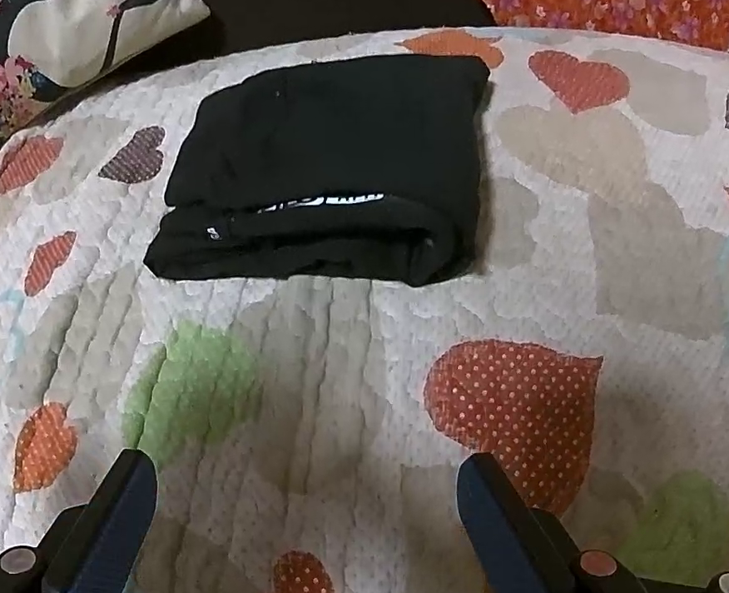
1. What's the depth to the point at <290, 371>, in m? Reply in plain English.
The camera sees the point at <290, 371> at a depth of 0.254 m.
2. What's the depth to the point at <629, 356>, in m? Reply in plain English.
The camera sees the point at <629, 356> at a depth of 0.236 m.
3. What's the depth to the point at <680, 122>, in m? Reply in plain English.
The camera sees the point at <680, 122> at a depth of 0.339 m.
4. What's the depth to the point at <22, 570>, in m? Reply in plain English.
The camera sees the point at <22, 570> at a depth of 0.063 m.
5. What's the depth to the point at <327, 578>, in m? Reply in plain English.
The camera sees the point at <327, 578> at a depth of 0.188 m.
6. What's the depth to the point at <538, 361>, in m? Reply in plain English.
The camera sees the point at <538, 361> at a depth of 0.240 m.
